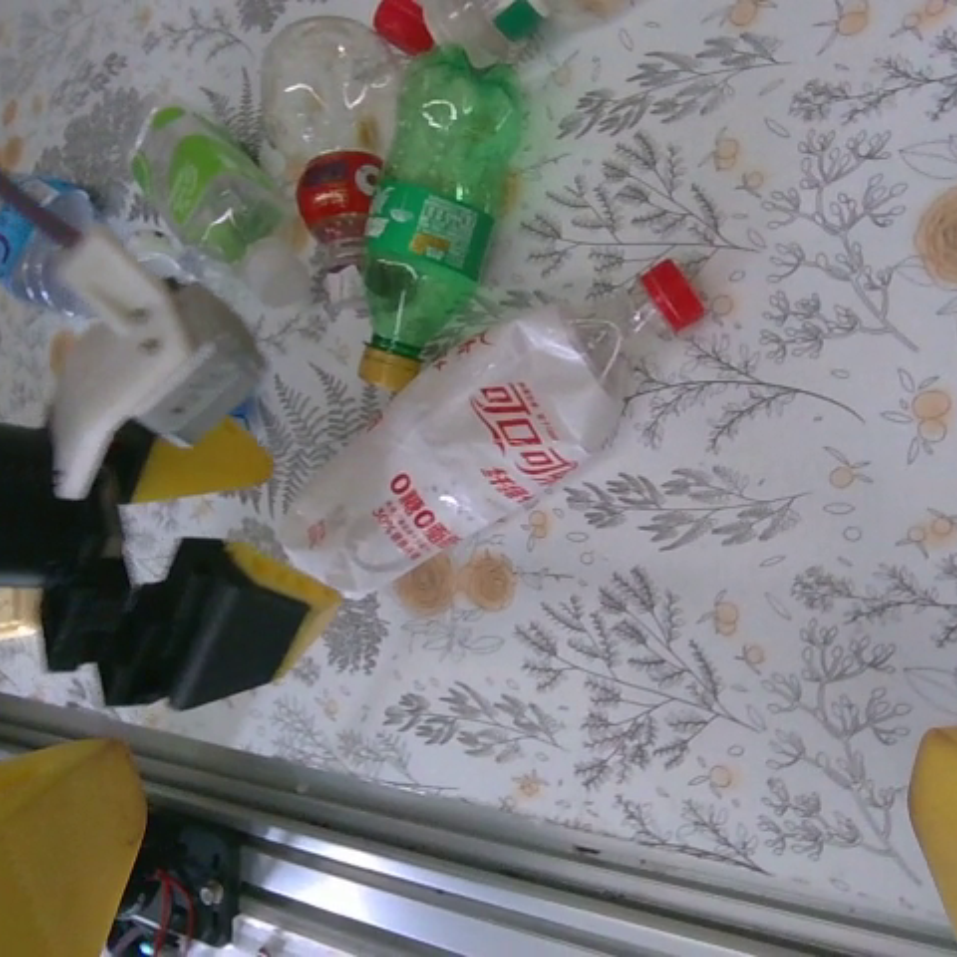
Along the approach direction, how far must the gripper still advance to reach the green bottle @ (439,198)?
about 30.3 centimetres
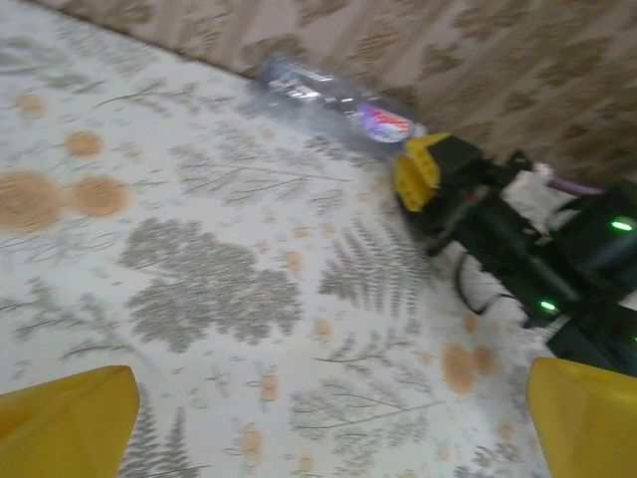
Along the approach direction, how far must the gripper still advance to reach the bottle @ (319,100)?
about 30.4 centimetres
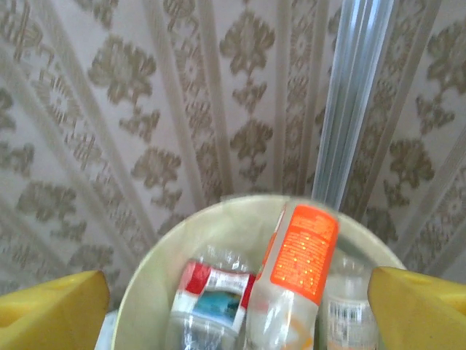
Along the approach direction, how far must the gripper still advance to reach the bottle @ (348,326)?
about 11.1 centimetres
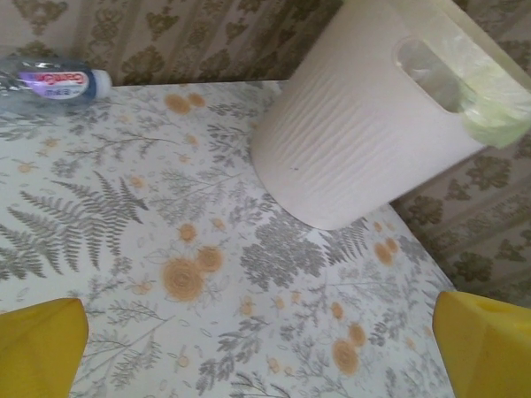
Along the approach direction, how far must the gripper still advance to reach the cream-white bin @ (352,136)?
about 30.7 centimetres
